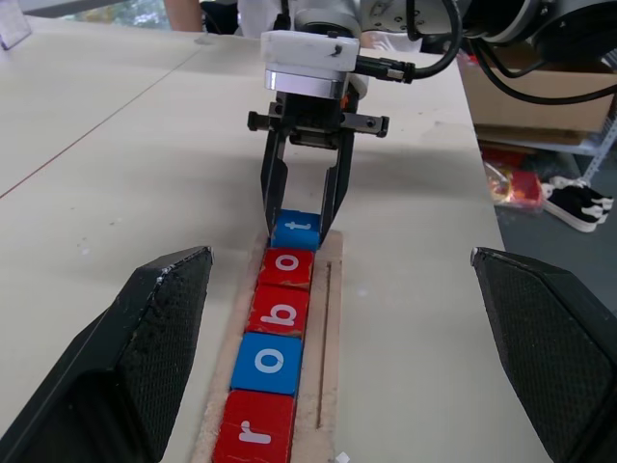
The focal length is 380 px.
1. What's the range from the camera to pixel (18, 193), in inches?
11.1in.
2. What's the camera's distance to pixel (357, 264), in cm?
25.0cm.
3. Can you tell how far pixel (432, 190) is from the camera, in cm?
Maybe 32.0cm.
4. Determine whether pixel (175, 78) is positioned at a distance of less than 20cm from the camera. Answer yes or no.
No
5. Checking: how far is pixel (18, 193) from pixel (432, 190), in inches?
Best guess: 12.7in.
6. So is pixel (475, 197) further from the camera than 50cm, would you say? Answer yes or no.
No
